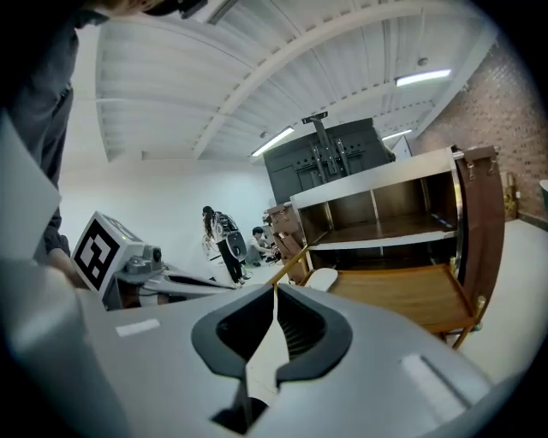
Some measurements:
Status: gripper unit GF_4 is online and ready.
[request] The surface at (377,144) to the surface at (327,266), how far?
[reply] Somewhere around 119.4 cm.
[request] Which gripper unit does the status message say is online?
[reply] GF_4
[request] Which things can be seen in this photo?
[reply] A gripper, a cube with a black-and-white marker, an open-shelved cabinet, a large black screen-like panel, people, ceiling lights and a brick wall are in view.
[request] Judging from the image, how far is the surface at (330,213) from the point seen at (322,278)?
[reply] It's about 61.3 cm.
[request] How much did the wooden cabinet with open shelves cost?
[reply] The photo can't tell us what the cabinet cost.
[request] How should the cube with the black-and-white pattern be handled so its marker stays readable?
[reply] Hold it by its edges and avoid covering or scratching the printed pattern.
